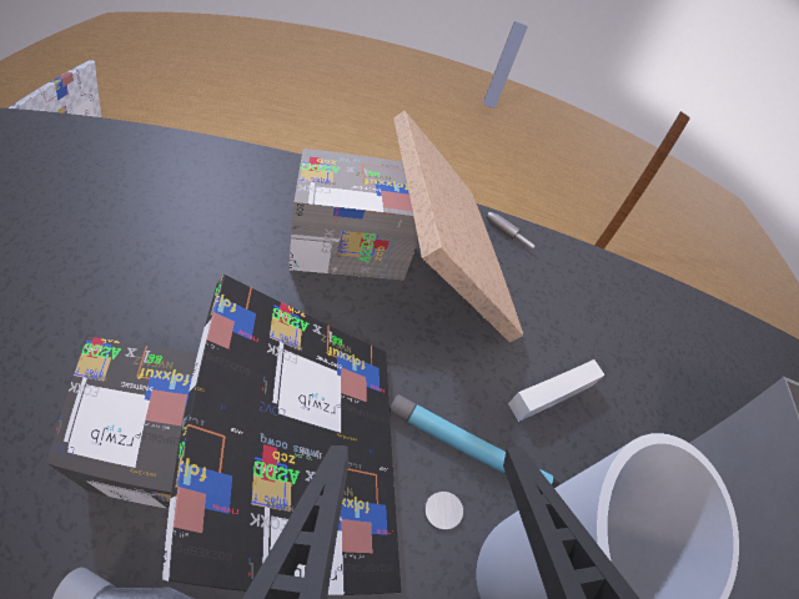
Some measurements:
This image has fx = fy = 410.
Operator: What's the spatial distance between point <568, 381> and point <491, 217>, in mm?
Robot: About 157 mm.
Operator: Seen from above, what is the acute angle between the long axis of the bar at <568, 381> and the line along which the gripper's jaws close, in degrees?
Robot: About 25°.
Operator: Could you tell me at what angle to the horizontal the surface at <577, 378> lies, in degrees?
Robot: About 1°.
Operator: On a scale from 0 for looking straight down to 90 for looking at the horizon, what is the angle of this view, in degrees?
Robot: About 43°.
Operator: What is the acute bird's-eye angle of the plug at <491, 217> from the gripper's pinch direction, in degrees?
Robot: About 40°.
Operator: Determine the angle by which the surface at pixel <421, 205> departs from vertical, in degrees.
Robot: About 40°.
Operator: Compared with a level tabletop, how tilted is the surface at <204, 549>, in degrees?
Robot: About 30°.
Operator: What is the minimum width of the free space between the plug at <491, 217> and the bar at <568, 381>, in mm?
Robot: About 112 mm.
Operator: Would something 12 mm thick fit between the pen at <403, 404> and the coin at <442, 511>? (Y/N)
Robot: Y.
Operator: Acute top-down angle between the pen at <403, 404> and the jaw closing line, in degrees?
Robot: About 26°.
